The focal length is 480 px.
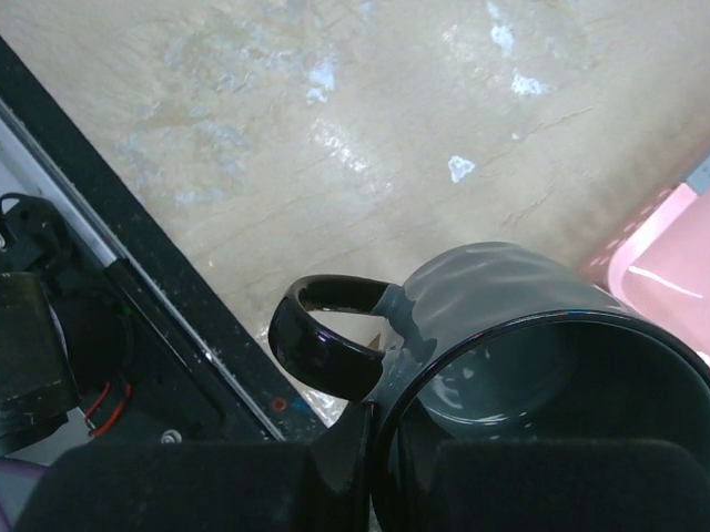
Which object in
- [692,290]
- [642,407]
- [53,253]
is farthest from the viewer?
[53,253]

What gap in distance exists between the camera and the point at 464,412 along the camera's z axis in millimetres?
187

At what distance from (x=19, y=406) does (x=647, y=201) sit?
1.176ft

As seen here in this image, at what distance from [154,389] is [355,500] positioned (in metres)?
0.292

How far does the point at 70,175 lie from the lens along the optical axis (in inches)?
13.73

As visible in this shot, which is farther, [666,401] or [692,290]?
[692,290]

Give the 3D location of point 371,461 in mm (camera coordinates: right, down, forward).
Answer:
(4, 43, 104)

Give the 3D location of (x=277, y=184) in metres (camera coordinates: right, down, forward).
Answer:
(-0.051, -0.055, 0.330)

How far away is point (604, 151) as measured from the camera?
0.305 metres

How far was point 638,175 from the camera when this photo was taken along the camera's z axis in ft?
0.994

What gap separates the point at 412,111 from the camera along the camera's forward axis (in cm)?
31.9

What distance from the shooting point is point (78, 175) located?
0.348 metres

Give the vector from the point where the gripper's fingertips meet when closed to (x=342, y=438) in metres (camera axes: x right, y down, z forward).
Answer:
(-0.012, -0.004, -0.052)

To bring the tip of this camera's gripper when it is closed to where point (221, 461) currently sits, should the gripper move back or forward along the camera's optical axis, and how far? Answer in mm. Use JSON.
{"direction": "back", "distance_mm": 111}

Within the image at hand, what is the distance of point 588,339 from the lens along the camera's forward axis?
167mm

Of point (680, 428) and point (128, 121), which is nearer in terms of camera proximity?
point (680, 428)

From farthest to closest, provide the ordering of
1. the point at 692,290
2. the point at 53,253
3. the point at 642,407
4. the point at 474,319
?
the point at 53,253 > the point at 692,290 > the point at 642,407 > the point at 474,319

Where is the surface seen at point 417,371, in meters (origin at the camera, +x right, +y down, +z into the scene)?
(0.014, 0.023, 0.105)

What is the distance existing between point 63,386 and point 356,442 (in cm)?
19.5

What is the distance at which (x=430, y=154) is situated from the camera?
1.044 ft

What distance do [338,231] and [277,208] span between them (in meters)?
0.044

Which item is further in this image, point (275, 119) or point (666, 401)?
point (275, 119)

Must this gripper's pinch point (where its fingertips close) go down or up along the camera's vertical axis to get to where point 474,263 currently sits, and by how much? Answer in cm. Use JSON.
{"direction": "up", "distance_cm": 3.9}

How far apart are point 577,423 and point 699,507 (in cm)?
15.4

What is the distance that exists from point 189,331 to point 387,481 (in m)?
0.270

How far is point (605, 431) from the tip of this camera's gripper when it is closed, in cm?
7.7

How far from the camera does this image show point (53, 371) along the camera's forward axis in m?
0.228
